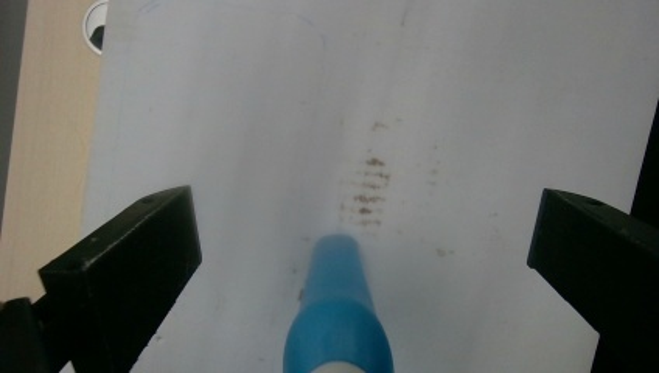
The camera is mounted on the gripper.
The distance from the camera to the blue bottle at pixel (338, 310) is 160 mm.
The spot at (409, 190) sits 310 mm from the camera.
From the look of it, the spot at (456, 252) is 312 mm from the camera.
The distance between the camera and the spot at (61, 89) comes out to 336 mm.
